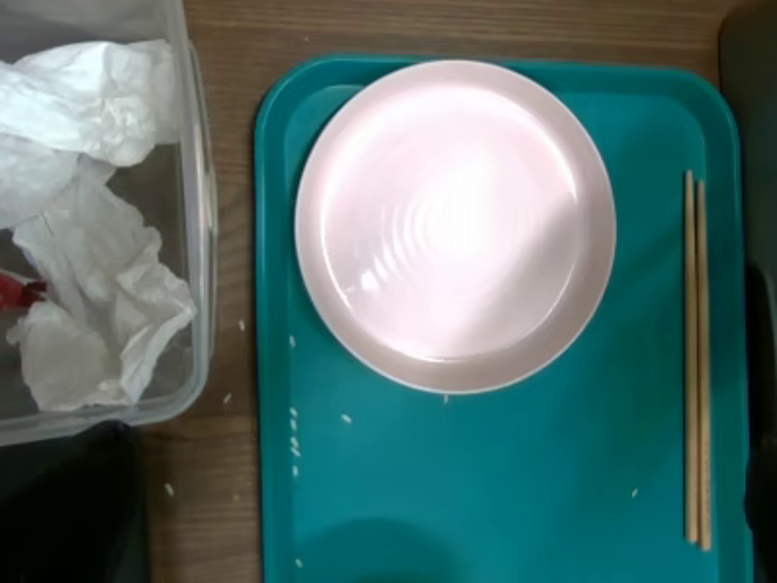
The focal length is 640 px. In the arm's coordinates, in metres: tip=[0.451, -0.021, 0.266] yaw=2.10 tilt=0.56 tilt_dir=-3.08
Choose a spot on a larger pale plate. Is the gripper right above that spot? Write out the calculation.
Larger pale plate: at (455, 198)
Where the gripper would land: (312, 312)
Offset right in the image ≈ 0.081 m
Offset up in the image ≈ 0.066 m
Image right, in the arm's axes = (cos(yaw), sin(yaw)) = (cos(2.10), sin(2.10)) = (-0.505, 0.863)
Image up, in the arm's axes = (-sin(yaw), cos(yaw)) = (-0.863, -0.505)
Move = offset right × image right + offset up × image up = 0.081 × (-0.505, 0.863) + 0.066 × (-0.863, -0.505) = (-0.098, 0.037) m
Target = tip + move = (0.451, -0.021) + (-0.098, 0.037) = (0.353, 0.016) m
Distance to move = √((-0.098)² + 0.037²) = 0.105 m
Lined up (within 0.02 m)? 0.105 ≥ 0.02, so no
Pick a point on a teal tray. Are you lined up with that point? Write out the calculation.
Teal tray: at (507, 486)
Where the gripper would land: (312, 312)
Offset right in the image ≈ 0.116 m
Offset up in the image ≈ -0.106 m
Image right, in the arm's axes = (cos(yaw), sin(yaw)) = (cos(2.10), sin(2.10)) = (-0.505, 0.863)
Image up, in the arm's axes = (-sin(yaw), cos(yaw)) = (-0.863, -0.505)
Move = offset right × image right + offset up × image up = 0.116 × (-0.505, 0.863) + (-0.106) × (-0.863, -0.505) = (0.033, 0.154) m
Target = tip + move = (0.451, -0.021) + (0.033, 0.154) = (0.484, 0.133) m
Distance to move = √(0.033² + 0.154²) = 0.157 m
Lined up (within 0.02 m)? 0.157 ≥ 0.02, so no
